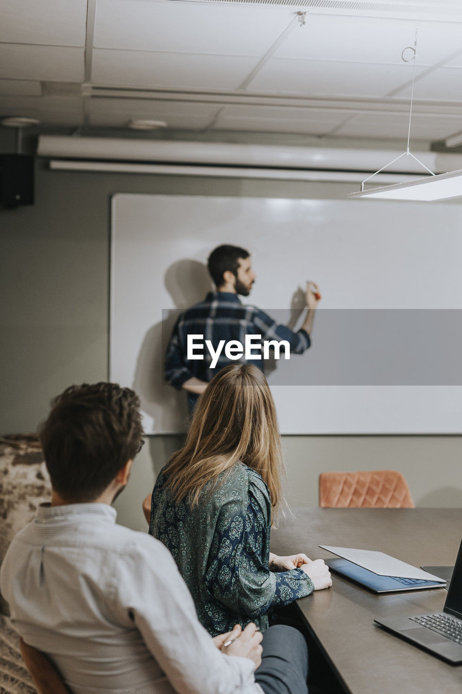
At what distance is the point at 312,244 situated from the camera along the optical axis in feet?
15.2

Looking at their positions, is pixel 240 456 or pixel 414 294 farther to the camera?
pixel 414 294

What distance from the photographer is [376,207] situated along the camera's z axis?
15.4 ft

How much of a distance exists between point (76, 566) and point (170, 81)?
9.55ft

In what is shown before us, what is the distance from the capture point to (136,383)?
4.46 meters

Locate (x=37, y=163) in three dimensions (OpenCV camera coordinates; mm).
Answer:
(-1262, -1196, 4363)

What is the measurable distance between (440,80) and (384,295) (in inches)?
64.8

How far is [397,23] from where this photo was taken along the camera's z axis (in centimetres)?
273

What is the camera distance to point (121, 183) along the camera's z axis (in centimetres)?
445

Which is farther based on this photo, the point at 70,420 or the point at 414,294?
the point at 414,294

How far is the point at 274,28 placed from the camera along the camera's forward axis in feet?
9.18

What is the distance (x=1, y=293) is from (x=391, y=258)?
2.66 m

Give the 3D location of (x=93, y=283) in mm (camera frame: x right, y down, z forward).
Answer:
(-907, -421, 4426)

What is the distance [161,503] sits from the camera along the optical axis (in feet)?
6.41

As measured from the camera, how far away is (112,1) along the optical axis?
257cm

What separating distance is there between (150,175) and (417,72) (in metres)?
1.89

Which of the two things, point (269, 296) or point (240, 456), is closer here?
point (240, 456)

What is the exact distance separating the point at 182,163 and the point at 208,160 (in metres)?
0.24

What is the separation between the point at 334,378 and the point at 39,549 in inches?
143

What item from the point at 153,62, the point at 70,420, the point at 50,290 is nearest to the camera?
the point at 70,420

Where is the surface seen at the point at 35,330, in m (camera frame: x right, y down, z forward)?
(-1.28, -0.11, 4.39)

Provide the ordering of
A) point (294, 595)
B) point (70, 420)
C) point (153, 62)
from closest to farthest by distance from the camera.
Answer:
point (70, 420) < point (294, 595) < point (153, 62)

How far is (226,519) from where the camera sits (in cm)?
179
